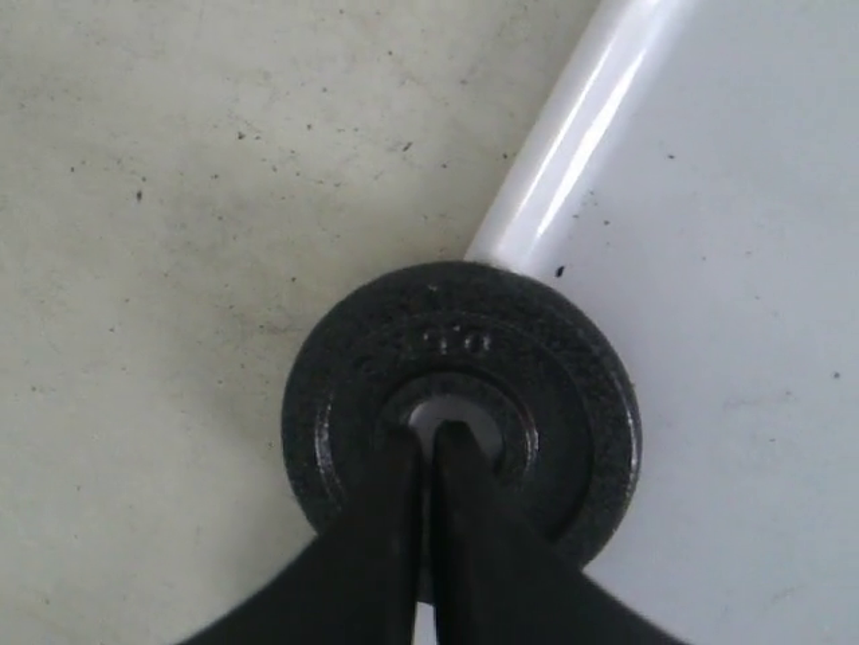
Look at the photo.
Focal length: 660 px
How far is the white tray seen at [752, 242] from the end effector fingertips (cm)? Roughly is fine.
10 cm.
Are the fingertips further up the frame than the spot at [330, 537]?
Yes.
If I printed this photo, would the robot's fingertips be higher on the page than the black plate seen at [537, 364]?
No.
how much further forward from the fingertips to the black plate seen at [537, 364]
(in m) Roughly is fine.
0.04 m.
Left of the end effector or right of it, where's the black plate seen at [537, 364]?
Right.
